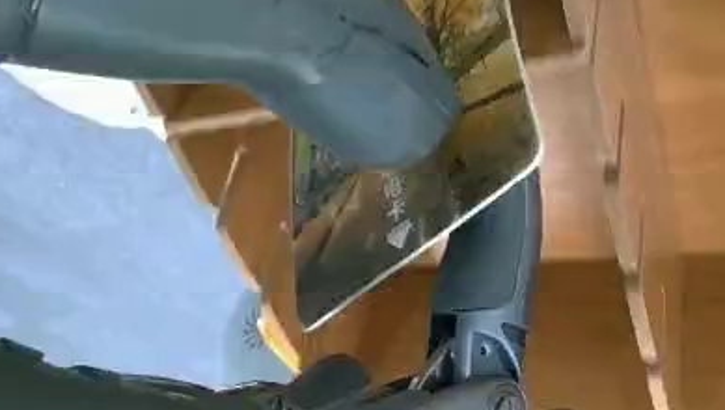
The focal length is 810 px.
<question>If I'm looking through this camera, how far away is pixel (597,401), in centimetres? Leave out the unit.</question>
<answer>23</answer>
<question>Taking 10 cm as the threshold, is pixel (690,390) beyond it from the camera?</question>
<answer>yes</answer>
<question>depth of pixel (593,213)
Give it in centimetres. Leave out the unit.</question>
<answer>24</answer>
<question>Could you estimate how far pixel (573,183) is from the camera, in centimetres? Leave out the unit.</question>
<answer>23</answer>
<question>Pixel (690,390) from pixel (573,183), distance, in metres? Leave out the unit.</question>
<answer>0.07</answer>
